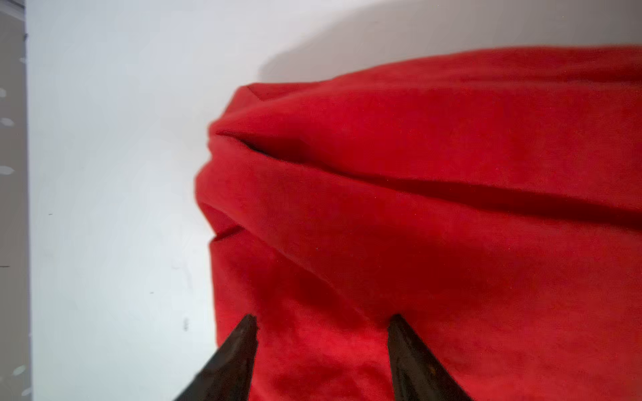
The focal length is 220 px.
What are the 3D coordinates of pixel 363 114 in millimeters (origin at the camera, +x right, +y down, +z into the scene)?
(18, -31, 91)

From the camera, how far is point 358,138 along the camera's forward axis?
0.308ft

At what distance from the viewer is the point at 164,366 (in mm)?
168

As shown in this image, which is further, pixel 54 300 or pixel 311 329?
pixel 54 300

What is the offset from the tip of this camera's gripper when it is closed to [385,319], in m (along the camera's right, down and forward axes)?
(0.029, -0.001, 0.003)

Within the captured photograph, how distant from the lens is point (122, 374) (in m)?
0.18

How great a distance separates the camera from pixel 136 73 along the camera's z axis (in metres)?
0.17

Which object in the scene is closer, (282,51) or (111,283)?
(282,51)

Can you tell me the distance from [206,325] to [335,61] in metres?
0.18

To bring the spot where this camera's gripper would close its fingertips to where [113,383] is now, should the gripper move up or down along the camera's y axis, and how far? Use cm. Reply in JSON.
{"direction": "down", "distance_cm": 9.4}

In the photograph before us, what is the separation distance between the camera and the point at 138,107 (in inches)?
6.71

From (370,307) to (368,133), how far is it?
6.9 cm

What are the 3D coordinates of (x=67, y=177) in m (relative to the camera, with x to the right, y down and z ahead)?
(-0.223, -0.015, 0.199)

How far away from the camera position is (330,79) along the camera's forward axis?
0.404 ft

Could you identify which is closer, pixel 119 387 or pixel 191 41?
pixel 191 41

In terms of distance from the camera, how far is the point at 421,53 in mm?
110

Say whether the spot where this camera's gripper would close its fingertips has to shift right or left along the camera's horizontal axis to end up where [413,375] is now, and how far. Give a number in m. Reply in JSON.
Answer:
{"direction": "right", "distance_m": 0.030}

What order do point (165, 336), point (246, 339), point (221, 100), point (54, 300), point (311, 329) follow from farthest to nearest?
point (54, 300) → point (165, 336) → point (221, 100) → point (311, 329) → point (246, 339)

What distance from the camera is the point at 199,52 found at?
0.497 ft

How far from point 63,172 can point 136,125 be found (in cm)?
9.9

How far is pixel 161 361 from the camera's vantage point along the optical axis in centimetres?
16.9

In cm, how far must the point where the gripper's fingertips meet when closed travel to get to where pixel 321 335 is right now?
2.2

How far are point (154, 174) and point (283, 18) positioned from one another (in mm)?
135

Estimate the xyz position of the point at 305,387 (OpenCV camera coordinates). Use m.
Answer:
(-0.007, 0.093, 0.117)

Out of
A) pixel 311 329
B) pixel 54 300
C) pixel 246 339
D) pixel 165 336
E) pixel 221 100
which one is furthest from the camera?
pixel 54 300

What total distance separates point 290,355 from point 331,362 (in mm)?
21

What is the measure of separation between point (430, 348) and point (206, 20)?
215mm
